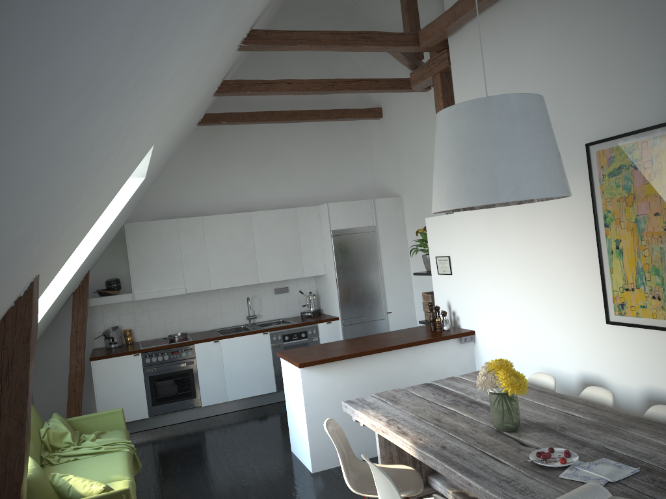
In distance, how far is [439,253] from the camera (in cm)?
567

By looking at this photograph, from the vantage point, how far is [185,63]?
2.41 m

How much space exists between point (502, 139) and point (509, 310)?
2.38 m

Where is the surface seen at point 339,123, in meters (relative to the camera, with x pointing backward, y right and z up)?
(-8.16, 0.10, 1.78)

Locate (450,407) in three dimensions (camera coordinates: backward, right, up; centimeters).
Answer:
(-349, 71, -96)

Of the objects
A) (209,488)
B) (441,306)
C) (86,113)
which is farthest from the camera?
(441,306)

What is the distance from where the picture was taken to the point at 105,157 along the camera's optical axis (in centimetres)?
207

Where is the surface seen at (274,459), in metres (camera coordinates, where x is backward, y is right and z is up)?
(-5.13, -0.52, -1.87)

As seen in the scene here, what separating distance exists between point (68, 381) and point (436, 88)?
4.95 m

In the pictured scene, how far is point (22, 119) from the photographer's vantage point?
96 centimetres

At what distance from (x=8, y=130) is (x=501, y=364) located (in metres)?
2.60

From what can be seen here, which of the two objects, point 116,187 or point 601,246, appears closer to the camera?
point 116,187

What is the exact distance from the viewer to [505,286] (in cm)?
474

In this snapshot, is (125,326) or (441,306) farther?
(125,326)

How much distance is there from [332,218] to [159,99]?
495 cm

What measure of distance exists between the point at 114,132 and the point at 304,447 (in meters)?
3.64

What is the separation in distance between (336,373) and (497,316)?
4.74 ft

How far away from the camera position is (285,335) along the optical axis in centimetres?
702

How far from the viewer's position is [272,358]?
6964 mm

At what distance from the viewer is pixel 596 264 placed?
381 centimetres

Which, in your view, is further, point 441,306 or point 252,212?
point 252,212

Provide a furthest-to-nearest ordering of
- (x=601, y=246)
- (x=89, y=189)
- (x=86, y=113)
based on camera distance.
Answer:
(x=601, y=246), (x=89, y=189), (x=86, y=113)

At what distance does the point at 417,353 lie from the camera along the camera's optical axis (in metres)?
5.09
